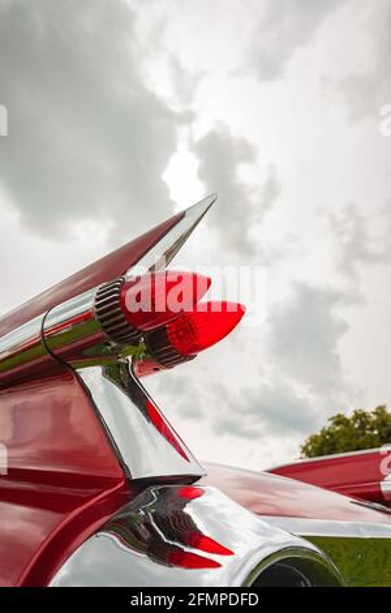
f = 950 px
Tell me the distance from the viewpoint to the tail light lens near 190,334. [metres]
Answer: 1.546 metres
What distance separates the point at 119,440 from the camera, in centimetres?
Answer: 143.8 centimetres
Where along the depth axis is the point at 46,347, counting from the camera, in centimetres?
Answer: 153.6 centimetres
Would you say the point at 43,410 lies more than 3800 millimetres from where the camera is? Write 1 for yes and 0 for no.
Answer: 0
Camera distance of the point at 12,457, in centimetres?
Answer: 157.3 centimetres
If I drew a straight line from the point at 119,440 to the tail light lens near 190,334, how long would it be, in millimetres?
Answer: 219 millimetres
